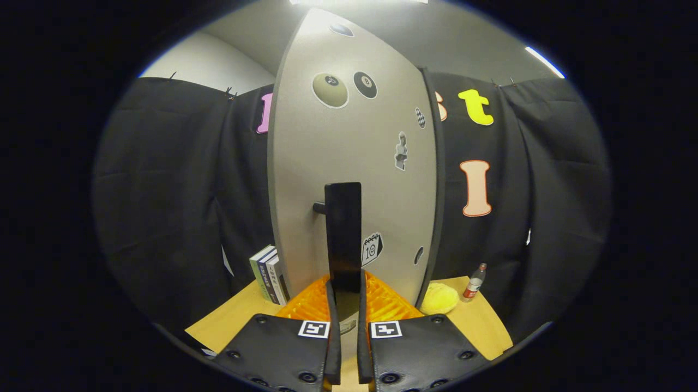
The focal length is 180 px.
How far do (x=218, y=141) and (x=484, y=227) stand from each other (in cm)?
150.6

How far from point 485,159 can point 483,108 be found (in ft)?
1.135

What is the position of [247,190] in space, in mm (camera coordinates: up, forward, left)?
(75, 793, 540)

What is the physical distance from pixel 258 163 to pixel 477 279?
1.130 m

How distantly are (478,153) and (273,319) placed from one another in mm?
943

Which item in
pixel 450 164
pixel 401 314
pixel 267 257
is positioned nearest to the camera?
pixel 401 314

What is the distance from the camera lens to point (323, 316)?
7.8 centimetres

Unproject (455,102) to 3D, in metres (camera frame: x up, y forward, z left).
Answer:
(0.595, 0.666, -0.525)

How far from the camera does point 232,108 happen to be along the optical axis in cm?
74.7

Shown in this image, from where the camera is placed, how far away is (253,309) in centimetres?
50.3

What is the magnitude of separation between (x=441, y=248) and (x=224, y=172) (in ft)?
3.919

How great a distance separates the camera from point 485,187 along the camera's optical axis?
2.227ft

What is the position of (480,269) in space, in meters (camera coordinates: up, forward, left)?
(-0.291, 0.506, -0.482)

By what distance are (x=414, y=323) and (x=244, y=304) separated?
78.3 cm

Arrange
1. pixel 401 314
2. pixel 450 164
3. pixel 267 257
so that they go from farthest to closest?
pixel 450 164 → pixel 267 257 → pixel 401 314

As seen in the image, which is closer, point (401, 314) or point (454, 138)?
point (401, 314)

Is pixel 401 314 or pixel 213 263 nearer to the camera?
pixel 401 314

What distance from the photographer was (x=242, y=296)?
1.851ft

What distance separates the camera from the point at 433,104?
30.8 centimetres

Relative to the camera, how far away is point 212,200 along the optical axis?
748mm

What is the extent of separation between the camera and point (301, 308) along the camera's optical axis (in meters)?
0.084

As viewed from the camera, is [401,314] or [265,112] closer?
[401,314]

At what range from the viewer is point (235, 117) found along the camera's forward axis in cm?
75.2
